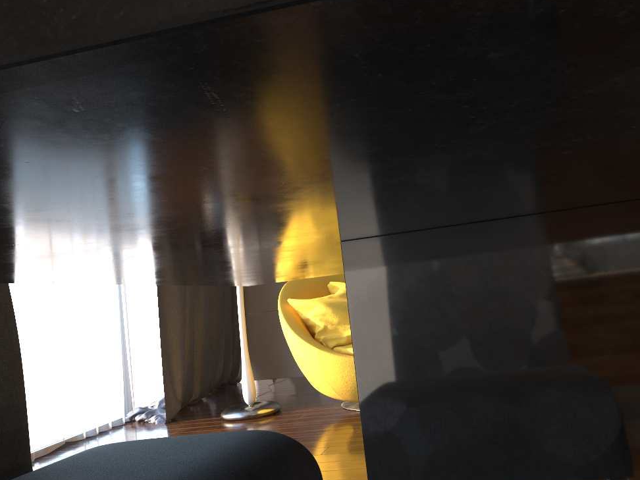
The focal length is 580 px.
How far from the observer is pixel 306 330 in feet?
12.2

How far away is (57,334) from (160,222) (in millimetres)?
3743

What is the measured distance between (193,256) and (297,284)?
3531 mm

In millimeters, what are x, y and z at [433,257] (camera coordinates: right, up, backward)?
(113, -17, -569)

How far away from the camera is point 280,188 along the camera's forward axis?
315mm

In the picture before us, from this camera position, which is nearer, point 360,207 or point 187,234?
point 360,207

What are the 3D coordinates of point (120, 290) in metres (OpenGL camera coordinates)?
(-1.49, -0.38, -4.54)

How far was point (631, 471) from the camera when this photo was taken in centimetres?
50

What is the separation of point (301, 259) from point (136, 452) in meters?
0.36

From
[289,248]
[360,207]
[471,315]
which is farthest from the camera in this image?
[289,248]

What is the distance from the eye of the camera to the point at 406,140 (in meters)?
0.24

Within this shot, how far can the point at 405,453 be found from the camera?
561 millimetres

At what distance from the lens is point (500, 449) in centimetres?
54

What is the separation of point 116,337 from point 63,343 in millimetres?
551

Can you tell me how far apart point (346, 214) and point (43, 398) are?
3619mm

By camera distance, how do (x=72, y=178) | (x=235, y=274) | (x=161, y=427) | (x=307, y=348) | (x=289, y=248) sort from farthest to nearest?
(x=161, y=427) > (x=307, y=348) > (x=235, y=274) > (x=289, y=248) > (x=72, y=178)

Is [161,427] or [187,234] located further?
[161,427]

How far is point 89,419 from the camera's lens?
13.0 feet

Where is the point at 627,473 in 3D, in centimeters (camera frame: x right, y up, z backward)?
(28, -21, -50)

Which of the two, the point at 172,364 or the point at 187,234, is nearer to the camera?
the point at 187,234

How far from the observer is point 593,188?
1.40ft

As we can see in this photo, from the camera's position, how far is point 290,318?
3.69 meters

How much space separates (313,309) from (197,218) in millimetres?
3370
